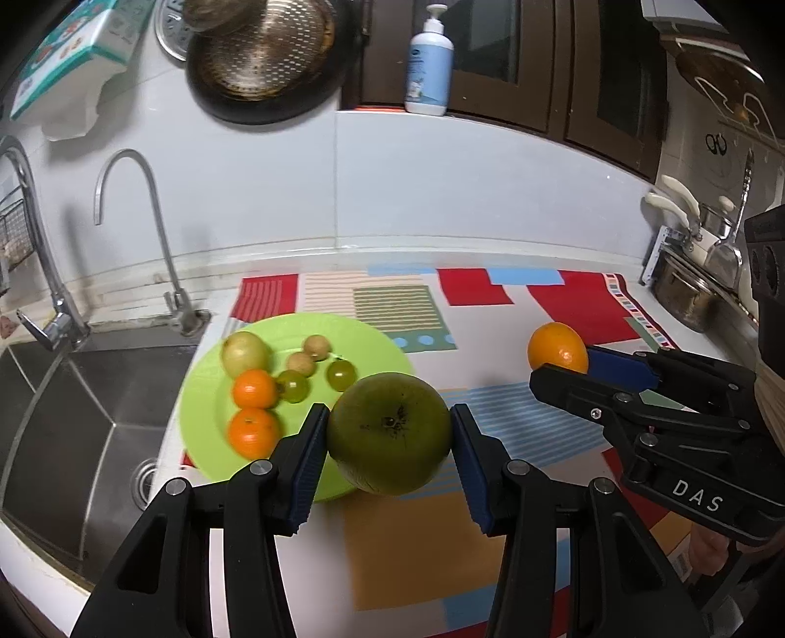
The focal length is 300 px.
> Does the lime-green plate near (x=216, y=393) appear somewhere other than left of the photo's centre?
no
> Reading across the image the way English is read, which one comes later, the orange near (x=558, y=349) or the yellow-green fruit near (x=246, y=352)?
the orange
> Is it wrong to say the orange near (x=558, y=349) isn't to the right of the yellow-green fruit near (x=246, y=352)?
yes
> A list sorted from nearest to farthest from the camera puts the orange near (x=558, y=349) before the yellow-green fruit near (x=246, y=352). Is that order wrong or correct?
correct
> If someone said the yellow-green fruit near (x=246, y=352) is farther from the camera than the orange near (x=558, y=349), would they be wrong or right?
right
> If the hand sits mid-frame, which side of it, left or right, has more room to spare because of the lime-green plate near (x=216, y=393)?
right
